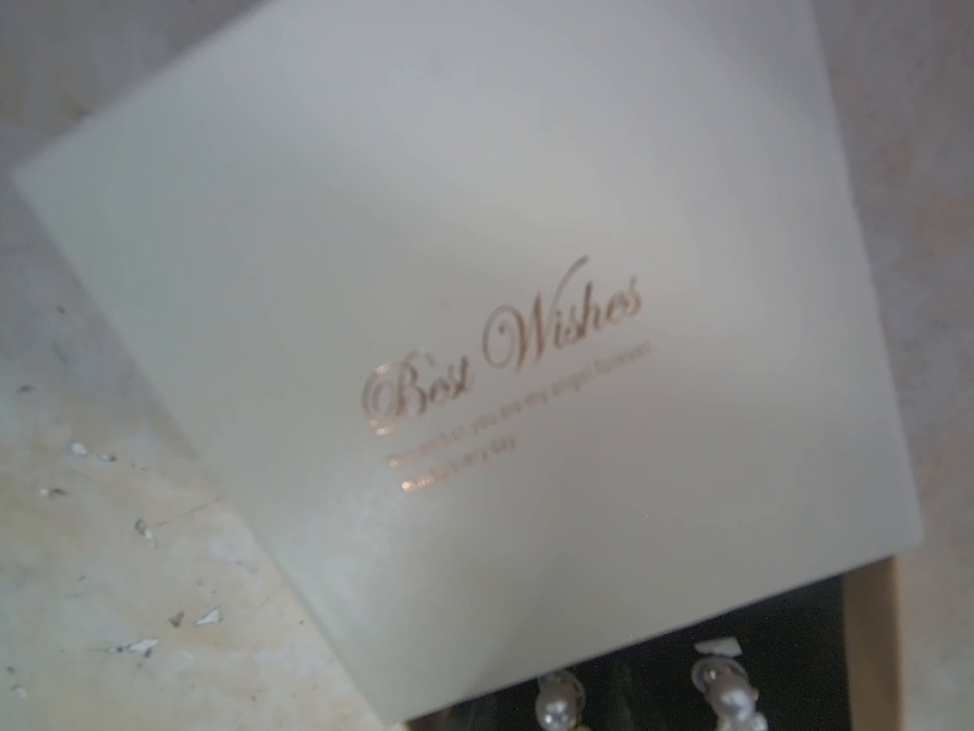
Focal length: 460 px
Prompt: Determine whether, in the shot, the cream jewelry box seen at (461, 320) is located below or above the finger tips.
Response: above

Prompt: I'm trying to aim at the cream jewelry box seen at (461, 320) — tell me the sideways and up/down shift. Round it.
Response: 1 cm left, then 7 cm up

